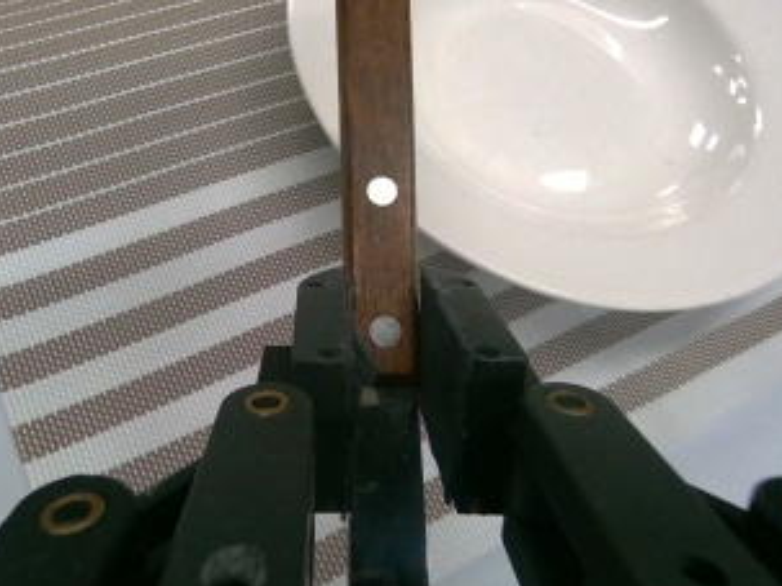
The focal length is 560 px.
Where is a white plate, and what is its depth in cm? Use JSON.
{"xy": [636, 135], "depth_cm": 22.6}
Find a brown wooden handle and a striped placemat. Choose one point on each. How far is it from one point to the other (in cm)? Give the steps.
Brown wooden handle: at (378, 127), depth ≈ 10.5 cm
Striped placemat: at (132, 156), depth ≈ 20.4 cm
Offset in the image plane ≈ 8.4 cm
Depth offset = 20.4 − 10.5 = 9.9 cm
Straight-line distance = √(offset in the image plane² + depth offset²) = √(8.4² + 9.9²) = 13.0 cm
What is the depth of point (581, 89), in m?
0.23
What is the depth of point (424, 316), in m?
0.09
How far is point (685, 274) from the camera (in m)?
0.18
